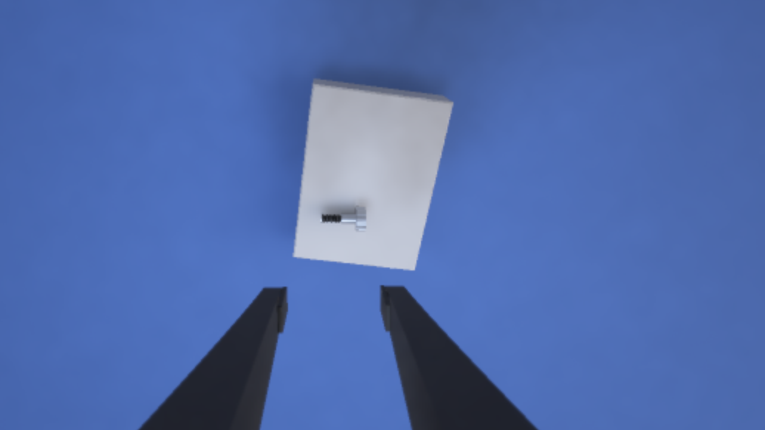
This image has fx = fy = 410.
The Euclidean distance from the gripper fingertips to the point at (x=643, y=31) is 19.1 cm.
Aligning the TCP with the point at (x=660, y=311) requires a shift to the right.
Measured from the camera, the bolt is 19.7 cm away.
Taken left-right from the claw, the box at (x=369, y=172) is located 1.8 cm to the right.
